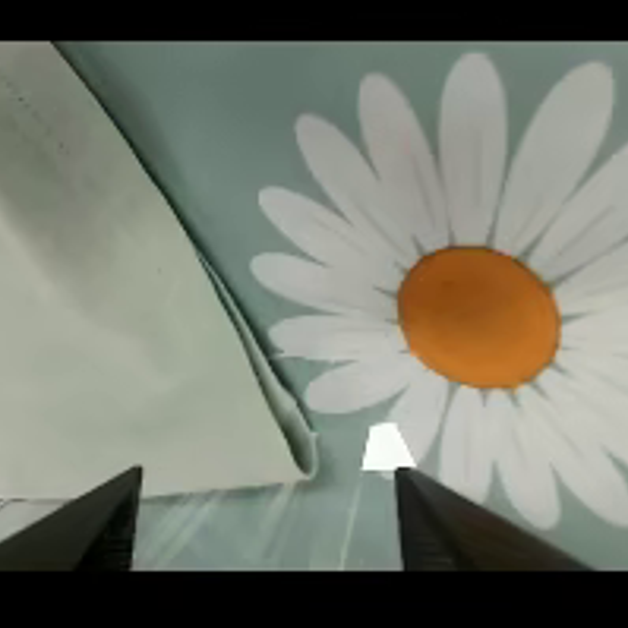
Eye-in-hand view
> From the camera, how far is point (206, 272)?
About 21.4 cm.
> What's the camera depth reading for point (194, 257)?
About 21.3 cm.
> Along the camera's viewing axis, how much farther is point (197, 314) than point (512, 153)?
About 6.6 cm.
> How far would I have to move to get from point (588, 301) to point (194, 257) in a straight line?
About 10.8 cm.
> What's the camera's distance to point (588, 301)?
About 16.6 cm.
> camera to point (506, 323) distance pls
About 17.7 cm.
> I'd like to know the distance between point (206, 272) and point (512, 153).
About 9.5 cm.
